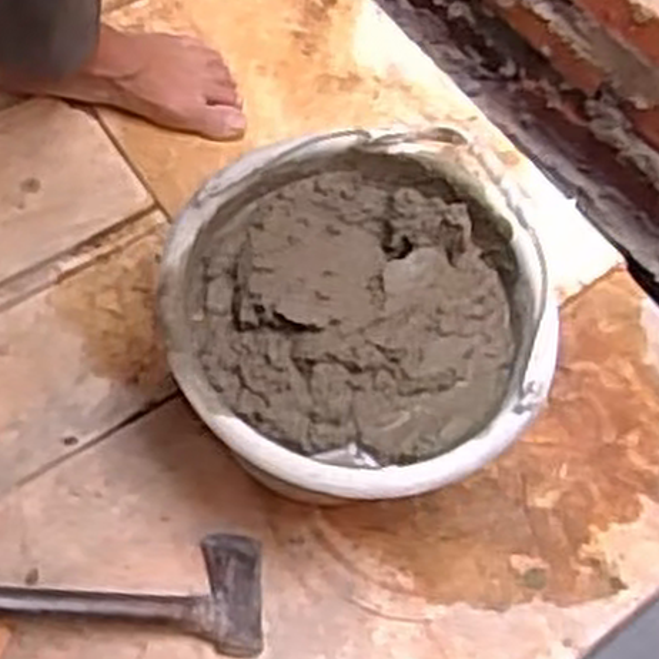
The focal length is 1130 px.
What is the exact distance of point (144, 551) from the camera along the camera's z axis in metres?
0.790

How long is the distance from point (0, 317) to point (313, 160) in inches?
10.94

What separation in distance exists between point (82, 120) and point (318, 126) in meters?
0.206

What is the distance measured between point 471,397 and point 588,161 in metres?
0.402

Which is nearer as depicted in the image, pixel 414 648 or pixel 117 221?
pixel 414 648

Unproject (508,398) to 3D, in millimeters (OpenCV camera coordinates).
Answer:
(103, 38, 707)

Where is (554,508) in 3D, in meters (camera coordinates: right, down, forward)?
(0.156, 0.123, 0.865)

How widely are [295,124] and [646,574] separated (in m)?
0.440

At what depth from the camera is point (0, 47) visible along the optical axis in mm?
843

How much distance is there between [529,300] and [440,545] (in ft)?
0.641

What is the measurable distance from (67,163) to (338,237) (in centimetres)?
26.7

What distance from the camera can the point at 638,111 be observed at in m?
0.973

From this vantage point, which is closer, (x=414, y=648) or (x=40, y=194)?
(x=414, y=648)

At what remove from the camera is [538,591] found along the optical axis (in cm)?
83.3

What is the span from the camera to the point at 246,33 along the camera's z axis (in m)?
1.015

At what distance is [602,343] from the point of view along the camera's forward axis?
92.9 cm

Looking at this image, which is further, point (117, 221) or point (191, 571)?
point (117, 221)

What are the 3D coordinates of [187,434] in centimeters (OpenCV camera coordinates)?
(-10.5, 7.5, 83.1)

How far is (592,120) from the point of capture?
101.5cm

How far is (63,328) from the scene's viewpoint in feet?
2.840

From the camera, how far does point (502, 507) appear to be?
0.857 meters
